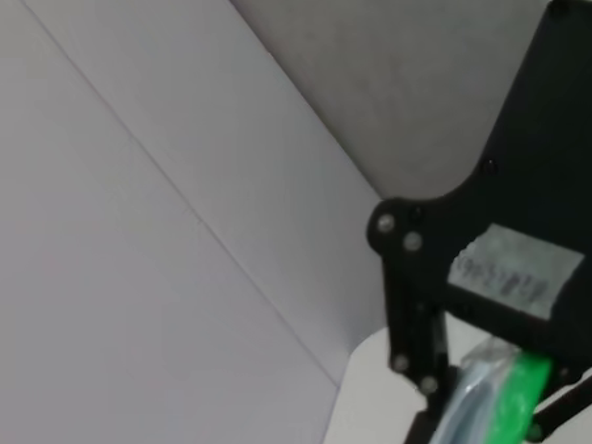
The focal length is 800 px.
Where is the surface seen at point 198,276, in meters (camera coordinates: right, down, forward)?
(-0.079, 0.045, 0.649)

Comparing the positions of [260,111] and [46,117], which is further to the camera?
[260,111]

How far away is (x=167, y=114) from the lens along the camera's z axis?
2.310 ft

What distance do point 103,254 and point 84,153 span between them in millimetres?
83

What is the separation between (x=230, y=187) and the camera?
74.0cm

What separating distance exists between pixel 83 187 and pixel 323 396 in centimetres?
29.9

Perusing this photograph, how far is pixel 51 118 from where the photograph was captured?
57.9 centimetres

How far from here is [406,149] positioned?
3.234ft

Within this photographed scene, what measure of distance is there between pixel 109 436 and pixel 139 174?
221mm

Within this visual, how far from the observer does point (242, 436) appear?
24.04 inches

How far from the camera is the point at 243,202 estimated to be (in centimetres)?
74.9

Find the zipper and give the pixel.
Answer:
[508, 428]

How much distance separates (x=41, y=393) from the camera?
0.471 metres

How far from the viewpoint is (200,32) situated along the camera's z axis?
0.816 metres

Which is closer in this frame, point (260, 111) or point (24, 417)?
point (24, 417)

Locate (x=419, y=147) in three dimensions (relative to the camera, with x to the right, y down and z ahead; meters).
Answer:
(0.150, -0.091, 0.982)

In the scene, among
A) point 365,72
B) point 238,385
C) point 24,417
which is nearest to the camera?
point 24,417

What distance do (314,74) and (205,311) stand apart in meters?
0.417
